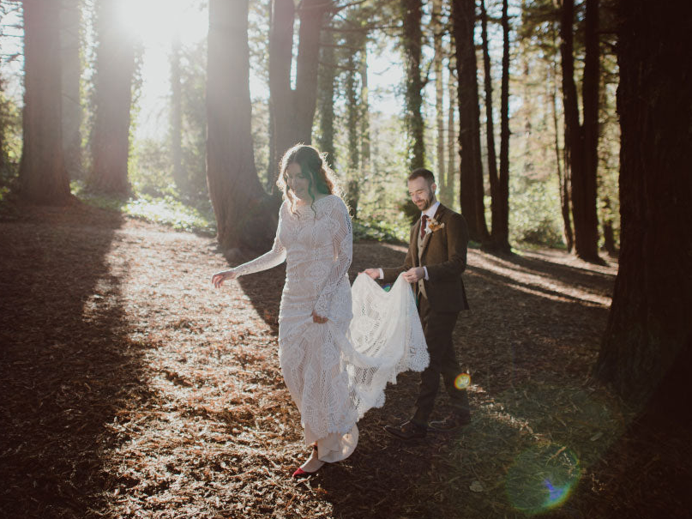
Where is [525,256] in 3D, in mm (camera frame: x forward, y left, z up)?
(16564, -6088, 130)

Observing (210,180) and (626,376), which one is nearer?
(626,376)

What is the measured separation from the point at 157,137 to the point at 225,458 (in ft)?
133

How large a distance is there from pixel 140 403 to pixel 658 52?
5.31 m

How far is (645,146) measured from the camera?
4.22m

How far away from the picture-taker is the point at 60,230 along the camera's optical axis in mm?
8955

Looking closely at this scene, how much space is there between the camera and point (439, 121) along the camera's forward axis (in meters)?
26.4

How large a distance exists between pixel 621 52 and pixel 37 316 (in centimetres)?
644

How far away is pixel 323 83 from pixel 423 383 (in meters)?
20.2

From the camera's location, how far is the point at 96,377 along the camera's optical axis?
442 centimetres

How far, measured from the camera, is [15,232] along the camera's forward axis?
8.13 metres

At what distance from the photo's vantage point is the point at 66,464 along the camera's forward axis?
329cm

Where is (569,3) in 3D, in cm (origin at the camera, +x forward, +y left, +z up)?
(1420, -665, 760)

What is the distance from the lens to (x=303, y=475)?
3.58 metres

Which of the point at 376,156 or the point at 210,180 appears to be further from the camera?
the point at 376,156

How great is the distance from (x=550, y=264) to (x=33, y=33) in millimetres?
14389

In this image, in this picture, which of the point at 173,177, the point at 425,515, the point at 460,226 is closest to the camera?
the point at 425,515

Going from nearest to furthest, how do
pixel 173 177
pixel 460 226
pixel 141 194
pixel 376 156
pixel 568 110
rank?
pixel 460 226
pixel 568 110
pixel 141 194
pixel 173 177
pixel 376 156

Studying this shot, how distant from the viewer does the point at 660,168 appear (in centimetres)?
412

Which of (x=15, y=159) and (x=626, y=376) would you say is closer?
(x=626, y=376)

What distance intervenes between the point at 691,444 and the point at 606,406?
704 mm

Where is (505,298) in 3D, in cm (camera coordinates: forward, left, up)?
(886, -289, -69)

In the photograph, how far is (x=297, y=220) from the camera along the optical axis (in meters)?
3.39
